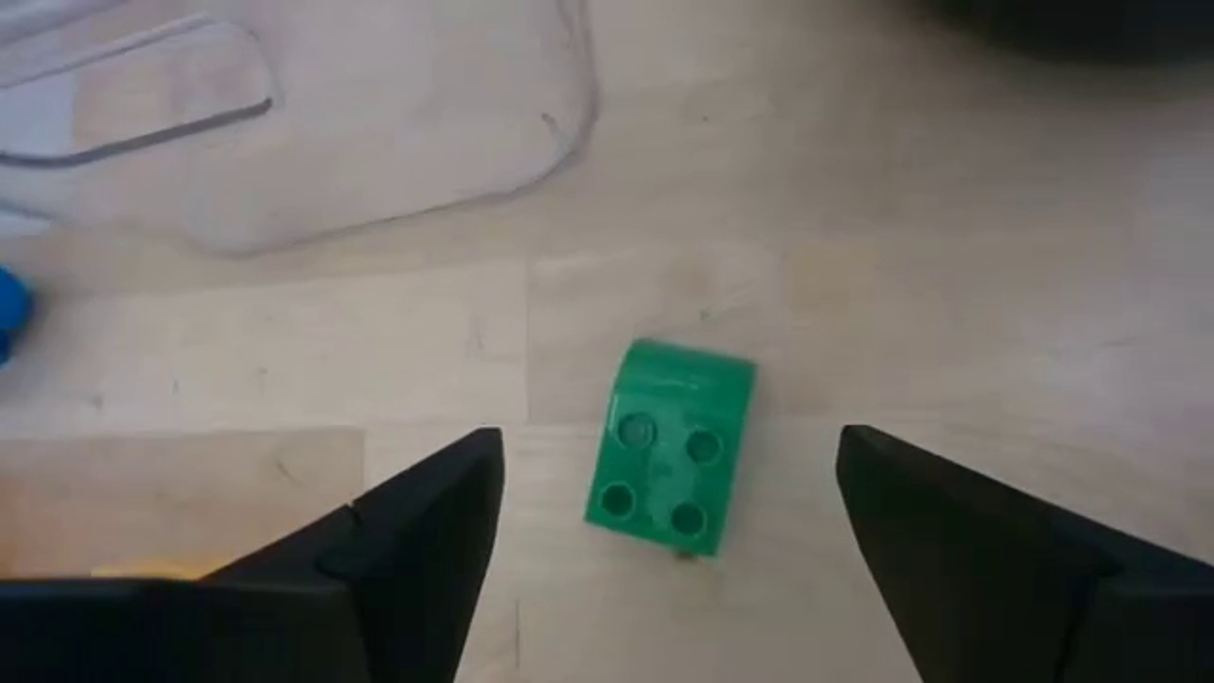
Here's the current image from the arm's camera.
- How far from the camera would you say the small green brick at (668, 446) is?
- Around 0.149 metres
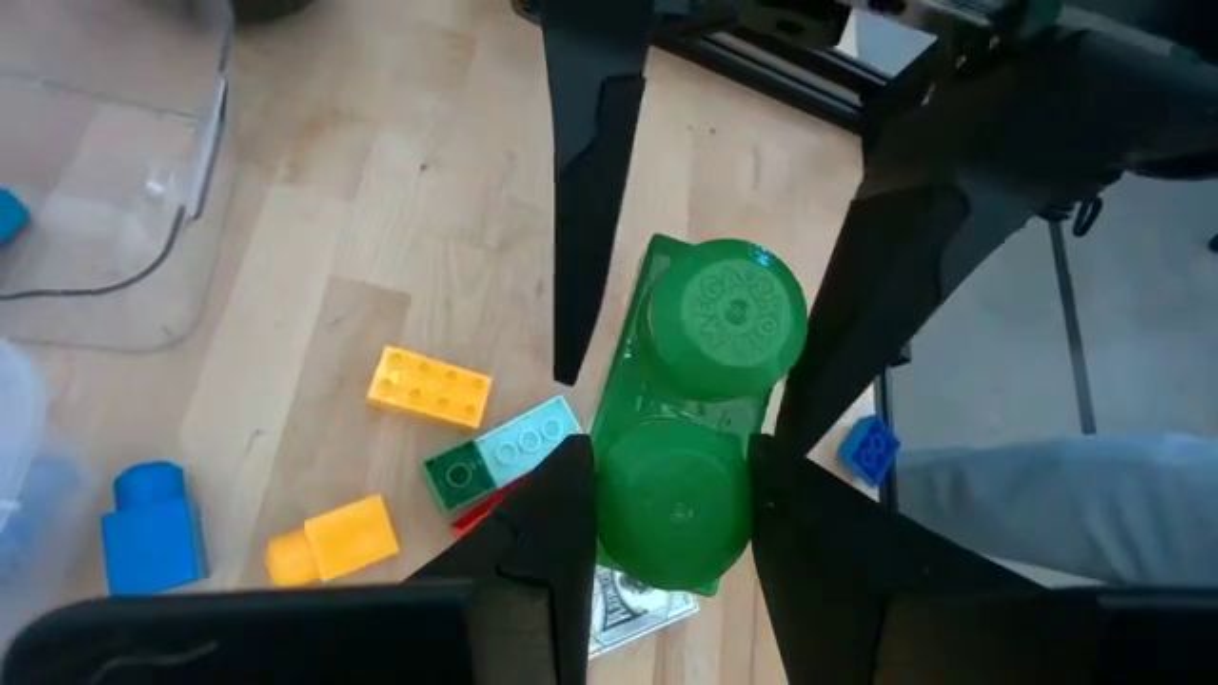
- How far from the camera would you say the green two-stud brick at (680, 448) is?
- Around 0.097 metres
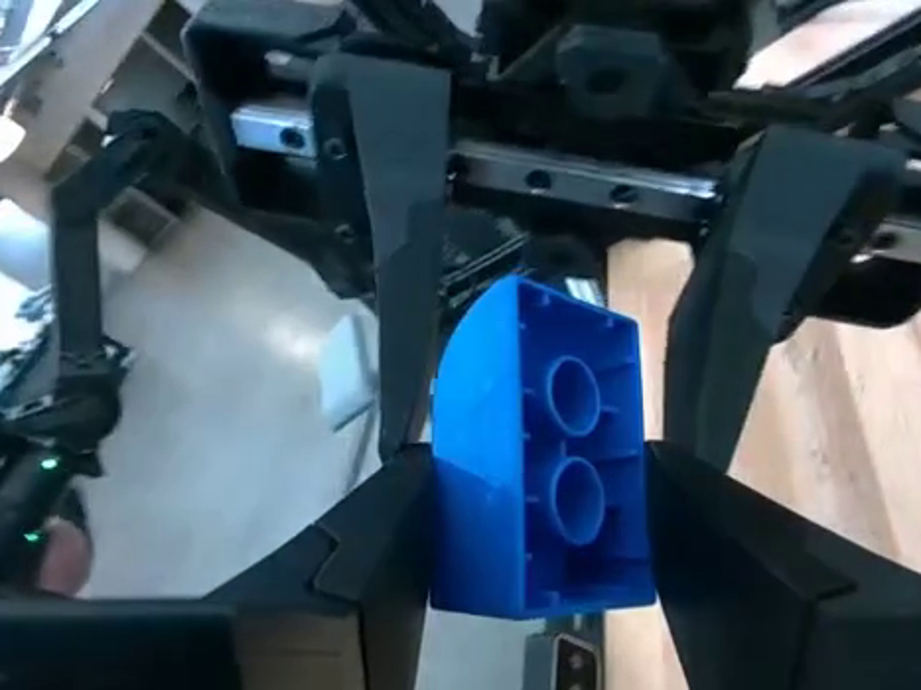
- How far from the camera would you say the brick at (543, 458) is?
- Around 0.095 metres
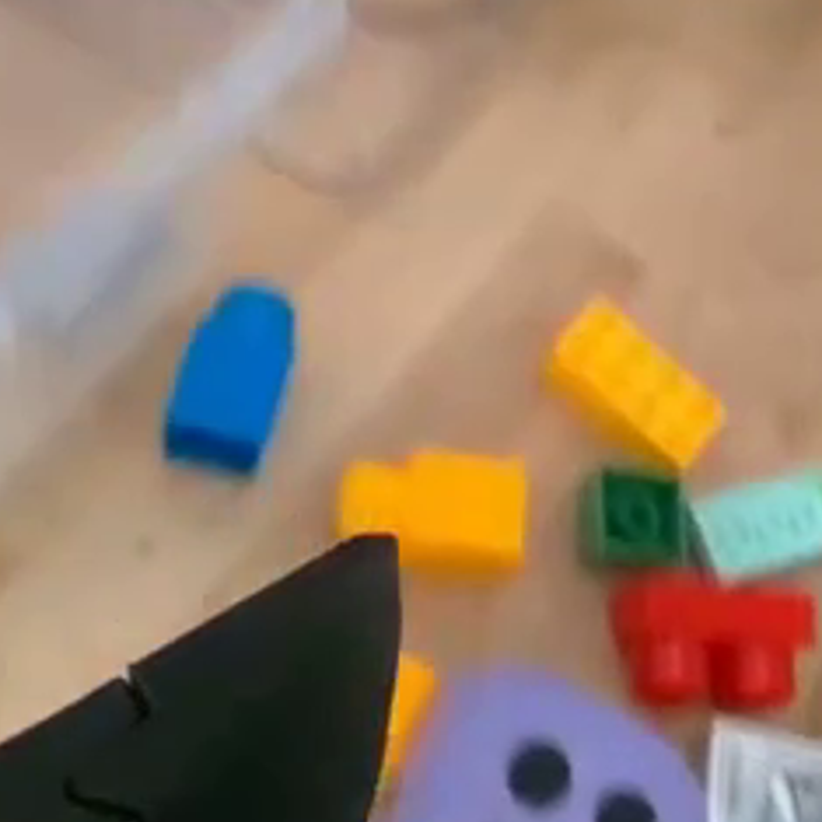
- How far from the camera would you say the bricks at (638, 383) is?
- Around 0.417 metres
